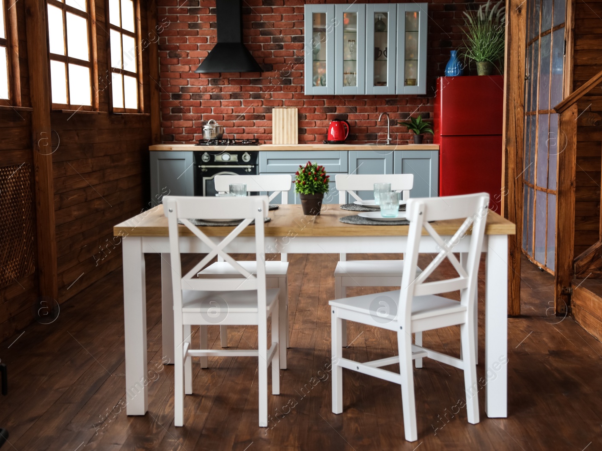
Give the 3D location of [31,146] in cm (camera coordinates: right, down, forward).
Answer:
(-152, -45, 361)

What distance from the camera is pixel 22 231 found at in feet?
11.6

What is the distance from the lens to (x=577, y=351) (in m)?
3.03

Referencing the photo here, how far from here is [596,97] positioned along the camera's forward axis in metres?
4.22

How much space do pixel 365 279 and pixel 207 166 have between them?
3.44 meters

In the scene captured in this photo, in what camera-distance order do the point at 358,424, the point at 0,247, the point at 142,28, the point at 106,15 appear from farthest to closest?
the point at 142,28, the point at 106,15, the point at 0,247, the point at 358,424

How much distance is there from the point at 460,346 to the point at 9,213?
2426mm

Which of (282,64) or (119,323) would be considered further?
(282,64)

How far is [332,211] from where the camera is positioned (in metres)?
2.76

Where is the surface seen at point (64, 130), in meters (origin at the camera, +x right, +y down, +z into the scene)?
(-1.49, -0.60, 4.02)

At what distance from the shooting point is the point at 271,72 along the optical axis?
6.40m

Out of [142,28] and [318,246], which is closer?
[318,246]

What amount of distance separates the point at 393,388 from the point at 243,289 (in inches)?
33.3

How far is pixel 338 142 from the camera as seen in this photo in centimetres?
626

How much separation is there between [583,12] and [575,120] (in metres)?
1.08

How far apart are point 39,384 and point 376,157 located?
12.7ft

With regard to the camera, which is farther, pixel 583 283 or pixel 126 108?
pixel 126 108

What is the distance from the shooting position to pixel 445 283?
7.23ft

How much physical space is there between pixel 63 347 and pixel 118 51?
9.68ft

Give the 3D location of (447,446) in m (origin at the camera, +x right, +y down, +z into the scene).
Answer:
(0.49, 0.73, 2.13)

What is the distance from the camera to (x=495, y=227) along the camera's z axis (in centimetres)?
227

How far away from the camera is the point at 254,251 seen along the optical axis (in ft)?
7.51

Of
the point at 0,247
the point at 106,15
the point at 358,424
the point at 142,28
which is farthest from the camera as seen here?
the point at 142,28
